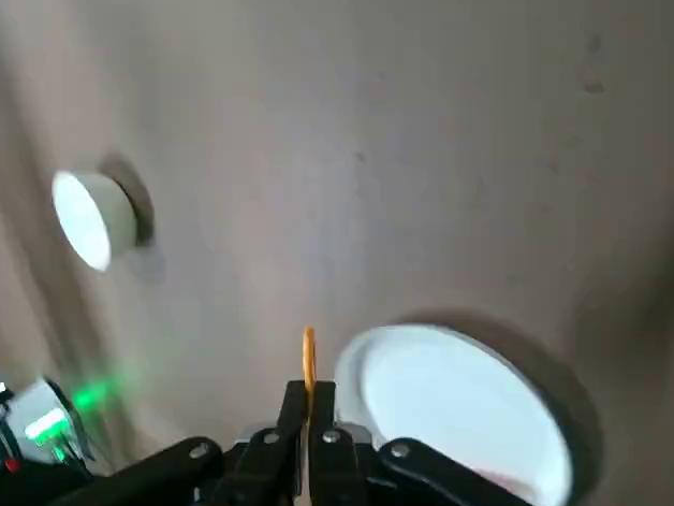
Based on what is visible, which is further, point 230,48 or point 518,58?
point 230,48

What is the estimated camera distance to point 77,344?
809mm

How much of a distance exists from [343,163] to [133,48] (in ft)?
0.846

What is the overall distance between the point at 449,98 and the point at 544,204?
0.083 metres

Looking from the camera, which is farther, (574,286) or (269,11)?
(269,11)

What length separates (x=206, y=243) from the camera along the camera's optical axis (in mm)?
438

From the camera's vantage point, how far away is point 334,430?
0.111m

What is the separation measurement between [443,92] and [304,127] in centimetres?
11.1

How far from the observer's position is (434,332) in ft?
0.981

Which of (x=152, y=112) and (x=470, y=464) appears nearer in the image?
(x=470, y=464)

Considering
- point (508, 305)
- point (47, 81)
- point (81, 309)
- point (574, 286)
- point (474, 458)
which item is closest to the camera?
point (574, 286)

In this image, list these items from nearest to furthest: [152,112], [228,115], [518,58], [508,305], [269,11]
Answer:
1. [518,58]
2. [508,305]
3. [269,11]
4. [228,115]
5. [152,112]

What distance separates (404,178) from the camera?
28.0 centimetres

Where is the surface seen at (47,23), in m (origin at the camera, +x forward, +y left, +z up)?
(0.472, 0.330, 0.262)

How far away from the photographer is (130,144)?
45.8 centimetres

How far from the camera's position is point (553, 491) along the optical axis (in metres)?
0.280

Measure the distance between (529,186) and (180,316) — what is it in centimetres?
43.9

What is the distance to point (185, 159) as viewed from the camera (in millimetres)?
411

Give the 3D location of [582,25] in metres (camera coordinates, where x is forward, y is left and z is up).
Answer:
(0.197, -0.117, 0.109)

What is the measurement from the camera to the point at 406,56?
9.87 inches

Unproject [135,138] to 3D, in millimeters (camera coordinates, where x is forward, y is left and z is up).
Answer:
(447, 218, 124)

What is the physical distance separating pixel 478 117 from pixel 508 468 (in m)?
0.251

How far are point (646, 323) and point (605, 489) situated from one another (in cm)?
12.5
